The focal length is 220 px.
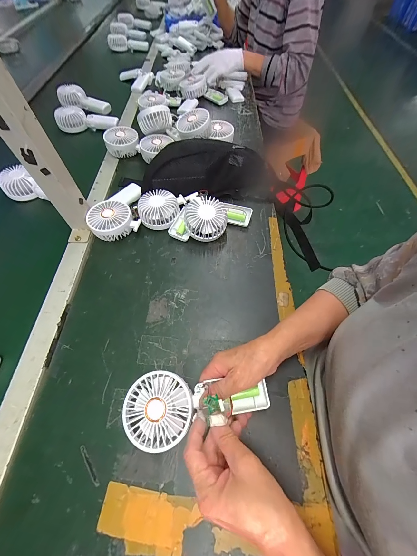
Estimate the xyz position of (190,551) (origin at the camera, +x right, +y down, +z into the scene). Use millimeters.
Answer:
(-20, 305, 249)

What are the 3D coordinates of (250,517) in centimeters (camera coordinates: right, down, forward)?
(3.6, 20.6, 19.2)

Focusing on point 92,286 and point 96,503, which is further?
point 92,286

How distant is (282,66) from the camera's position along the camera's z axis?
726mm

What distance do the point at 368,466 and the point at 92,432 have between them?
1.066 feet

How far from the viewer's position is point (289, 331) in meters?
0.295

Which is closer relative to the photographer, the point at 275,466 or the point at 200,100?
the point at 275,466

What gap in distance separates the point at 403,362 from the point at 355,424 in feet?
0.265

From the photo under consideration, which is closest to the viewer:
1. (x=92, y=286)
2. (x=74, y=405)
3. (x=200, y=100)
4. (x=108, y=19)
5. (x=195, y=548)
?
(x=195, y=548)

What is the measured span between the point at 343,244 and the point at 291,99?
0.833 m

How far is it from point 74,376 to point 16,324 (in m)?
0.359

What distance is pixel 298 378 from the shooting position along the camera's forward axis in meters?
0.332

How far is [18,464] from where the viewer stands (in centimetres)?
28.7

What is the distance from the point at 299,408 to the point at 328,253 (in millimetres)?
1234

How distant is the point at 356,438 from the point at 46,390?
0.404m

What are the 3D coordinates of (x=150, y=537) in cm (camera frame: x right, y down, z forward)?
(-6.6, 29.7, 25.6)

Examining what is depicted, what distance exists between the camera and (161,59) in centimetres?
93.9

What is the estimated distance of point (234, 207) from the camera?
48.5 cm

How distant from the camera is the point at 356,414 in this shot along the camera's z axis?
0.229 metres

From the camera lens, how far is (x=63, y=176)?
1.277ft

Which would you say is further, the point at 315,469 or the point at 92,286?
the point at 92,286

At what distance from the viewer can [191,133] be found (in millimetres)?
550

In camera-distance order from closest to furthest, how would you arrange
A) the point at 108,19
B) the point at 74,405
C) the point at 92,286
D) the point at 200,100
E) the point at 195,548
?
1. the point at 195,548
2. the point at 74,405
3. the point at 92,286
4. the point at 200,100
5. the point at 108,19
